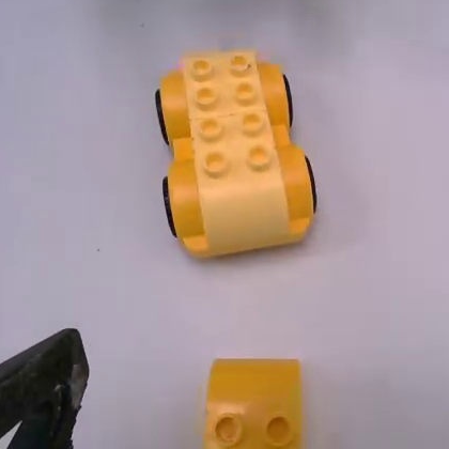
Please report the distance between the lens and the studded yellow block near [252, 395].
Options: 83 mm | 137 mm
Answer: 137 mm
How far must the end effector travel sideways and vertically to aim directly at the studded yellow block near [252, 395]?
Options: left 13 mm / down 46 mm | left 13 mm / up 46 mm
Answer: left 13 mm / down 46 mm
